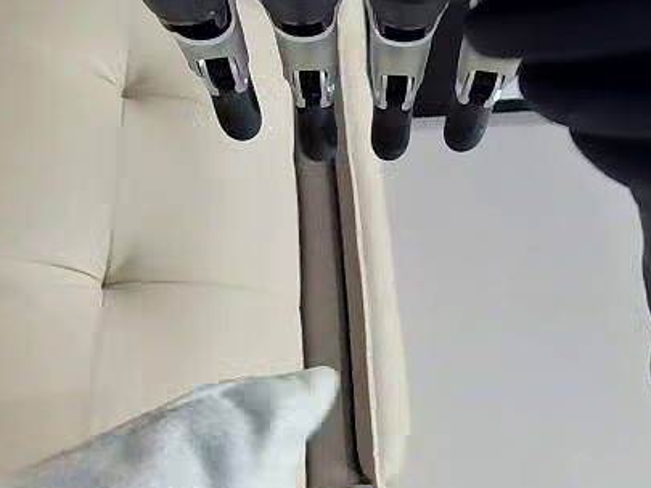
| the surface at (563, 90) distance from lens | 2.7 inches |
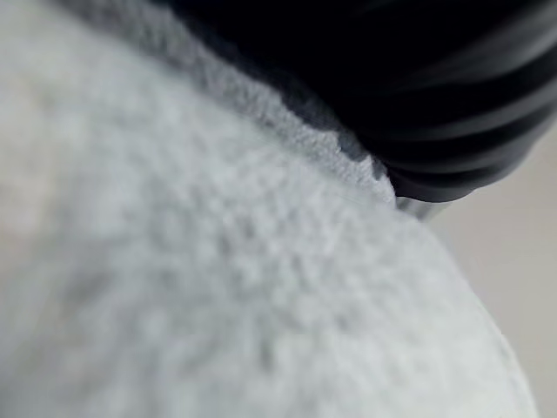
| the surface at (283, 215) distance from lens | 3.1 inches |
